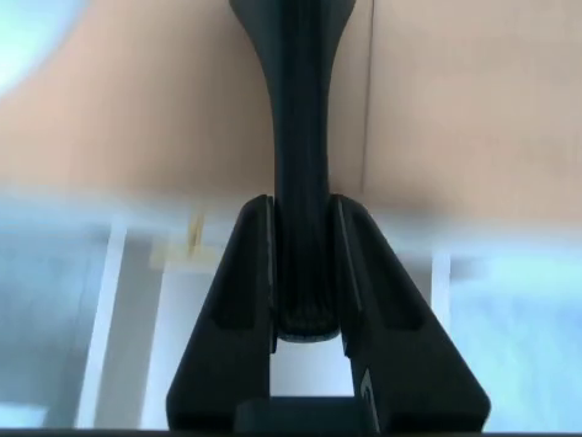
how far away is the wooden counter @ [459, 108] from pixel [252, 106]
In cm, please. Round it. Spell it out.
eight centimetres
What is the distance between the camera and pixel [89, 120]? In cm, please. Round it. Spell it out.
sixteen centimetres
Work out how far pixel [549, 53] is from pixel [512, 105]. In cm, please. Round it. Spell it out.
three centimetres
Along the viewing direction, how far away is pixel [422, 53]? In cm, please. Round it. Spell it out.
seventeen centimetres
What distance separates the wooden counter @ [459, 108] from the camera? In cm, please. Round it. Spell it out.
sixteen centimetres
what depth is pixel [252, 106] at
In cm, please. Round it. Spell it out.
sixteen centimetres
What's the distance to pixel [512, 105] from the camera position? In cm, please. Round it. Spell it out.
sixteen centimetres
Pixel [38, 19] — depth? In cm, please. Round it. Spell it out.
sixteen centimetres
